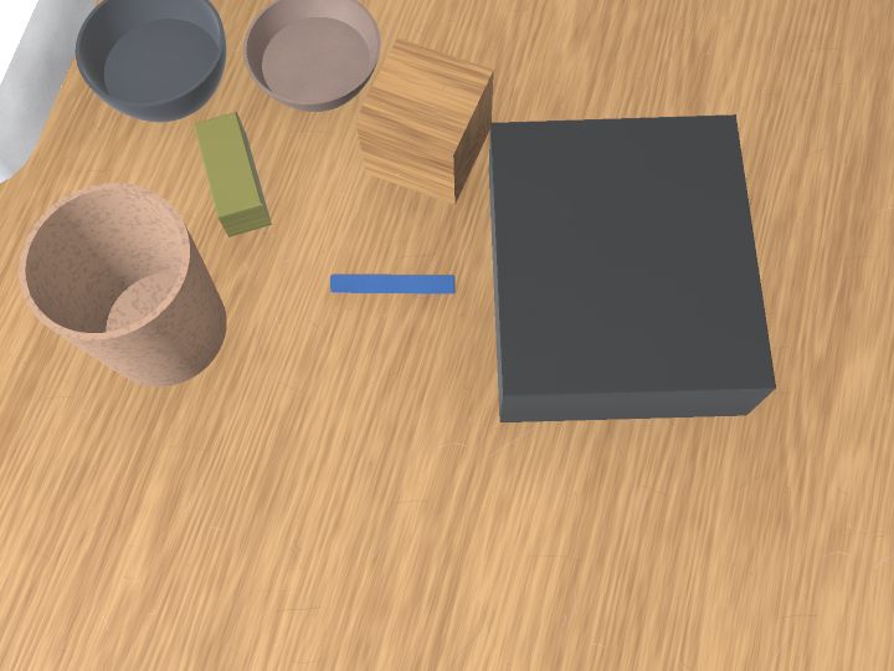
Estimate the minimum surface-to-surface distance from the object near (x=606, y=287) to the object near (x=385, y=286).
Around 1.7 cm
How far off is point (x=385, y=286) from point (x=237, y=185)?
Around 8.2 cm
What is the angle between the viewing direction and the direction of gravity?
Around 20 deg
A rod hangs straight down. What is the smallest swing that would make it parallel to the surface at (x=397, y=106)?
Around 90 deg
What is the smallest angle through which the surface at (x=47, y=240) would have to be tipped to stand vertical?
Around 3 deg
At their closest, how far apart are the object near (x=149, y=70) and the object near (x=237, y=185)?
Around 1.3 cm
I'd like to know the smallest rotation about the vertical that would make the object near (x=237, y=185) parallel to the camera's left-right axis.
Around 72 deg
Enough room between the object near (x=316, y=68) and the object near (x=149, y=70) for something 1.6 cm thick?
No
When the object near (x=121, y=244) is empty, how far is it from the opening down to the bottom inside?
Around 7.2 cm
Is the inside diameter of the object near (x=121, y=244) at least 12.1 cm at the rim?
No
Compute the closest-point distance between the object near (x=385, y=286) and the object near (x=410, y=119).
Around 3.7 cm
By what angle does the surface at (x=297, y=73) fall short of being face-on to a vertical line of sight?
Around 0 deg
